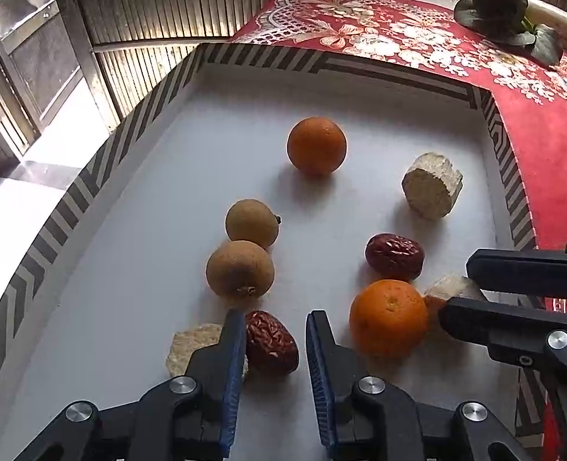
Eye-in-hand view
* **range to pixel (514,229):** 5.9 in
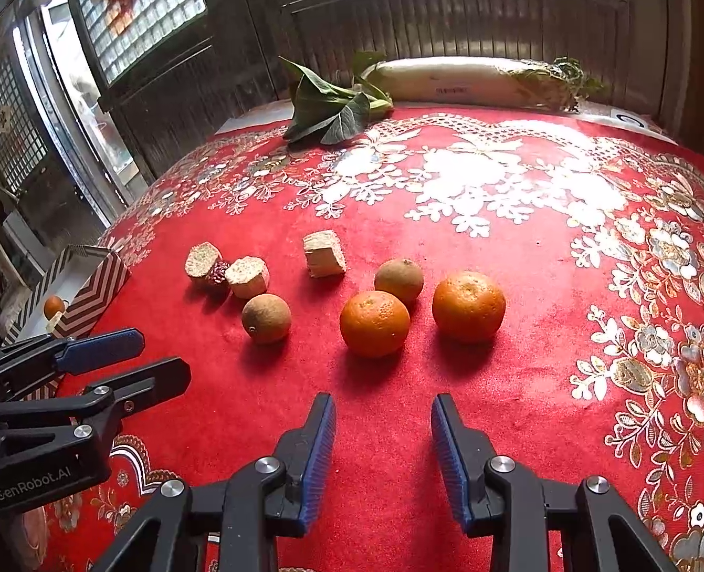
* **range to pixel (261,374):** 6.5 in
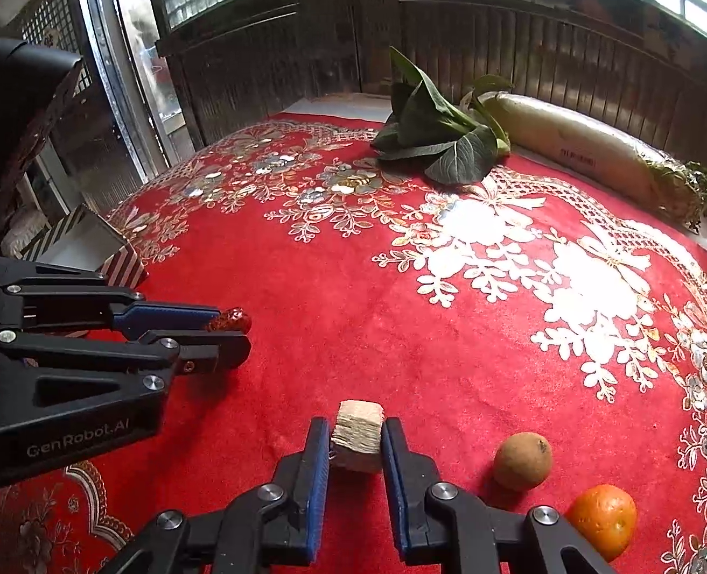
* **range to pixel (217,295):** 8.1 in
